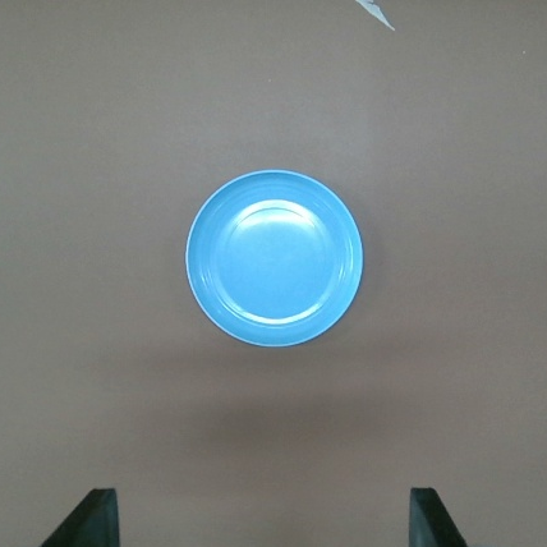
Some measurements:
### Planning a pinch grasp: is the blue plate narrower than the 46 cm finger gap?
Yes.

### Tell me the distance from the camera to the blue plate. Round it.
The depth is 57 cm.

